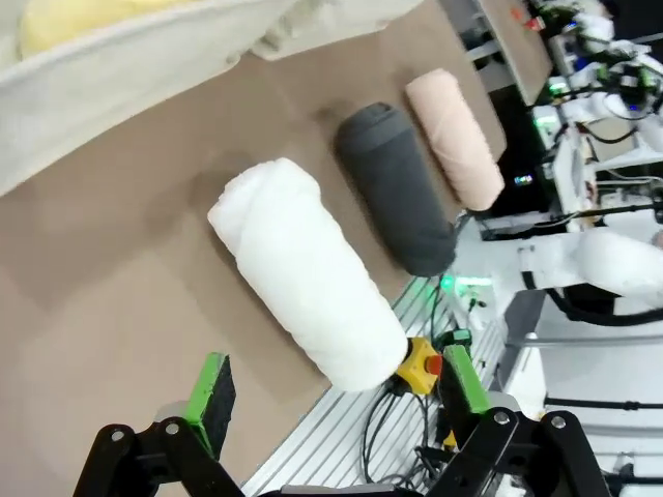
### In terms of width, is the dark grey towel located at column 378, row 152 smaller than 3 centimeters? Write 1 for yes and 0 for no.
0

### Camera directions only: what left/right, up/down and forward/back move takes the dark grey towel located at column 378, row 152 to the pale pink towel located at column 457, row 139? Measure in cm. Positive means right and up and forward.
[12.9, 5.9, 12.3]

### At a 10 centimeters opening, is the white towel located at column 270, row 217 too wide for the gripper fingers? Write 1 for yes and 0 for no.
0

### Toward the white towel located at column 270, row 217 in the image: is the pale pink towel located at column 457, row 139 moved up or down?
down

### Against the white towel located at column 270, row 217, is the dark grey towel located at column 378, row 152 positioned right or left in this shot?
right

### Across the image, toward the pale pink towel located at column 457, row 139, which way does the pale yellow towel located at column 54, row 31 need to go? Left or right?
right

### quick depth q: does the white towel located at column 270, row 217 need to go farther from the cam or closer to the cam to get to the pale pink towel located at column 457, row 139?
farther

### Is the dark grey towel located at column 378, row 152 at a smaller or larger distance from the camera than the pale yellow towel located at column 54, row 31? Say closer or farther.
farther

